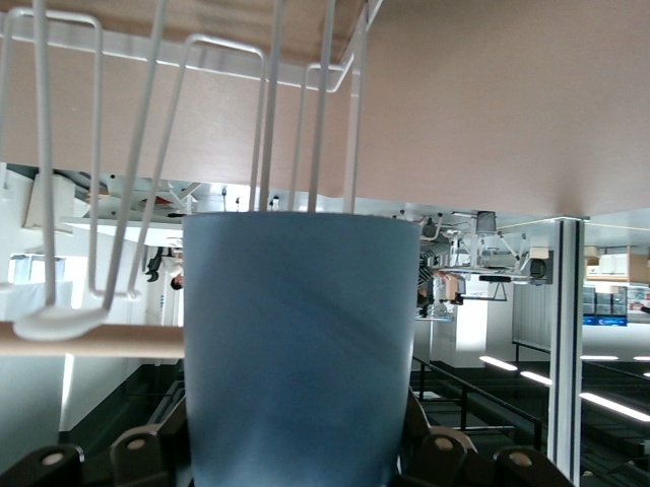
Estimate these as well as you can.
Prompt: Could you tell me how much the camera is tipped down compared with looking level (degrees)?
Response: Around 4 deg.

